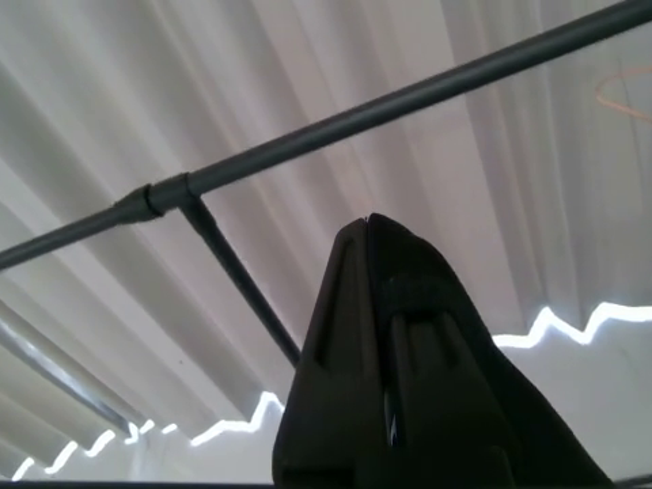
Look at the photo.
> Which is closer to the camera if you compare the spot at pixel <230, 48> and the spot at pixel <264, 269>?
The spot at pixel <230, 48>.
> Which is closer to the camera if you compare the spot at pixel <125, 322> and the spot at pixel <194, 450>?
The spot at pixel <125, 322>.
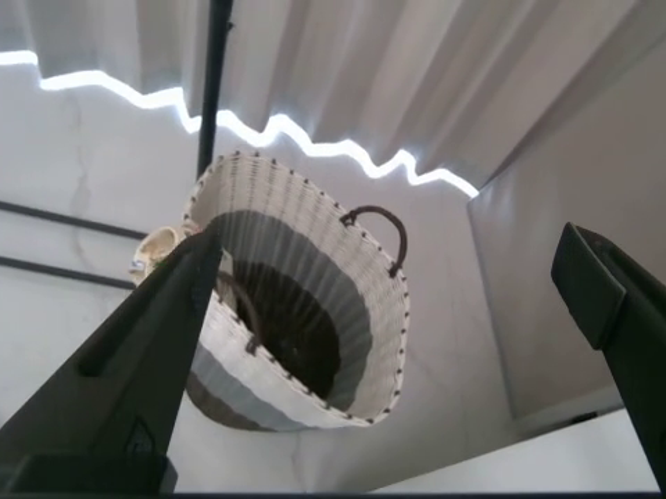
> Which is closer to the camera if you compare the spot at pixel <188, 422> and the spot at pixel <508, 207>?
The spot at pixel <188, 422>.
> Which is closer to the camera if you compare the spot at pixel <401, 320> and the spot at pixel <14, 215>?
The spot at pixel <401, 320>.
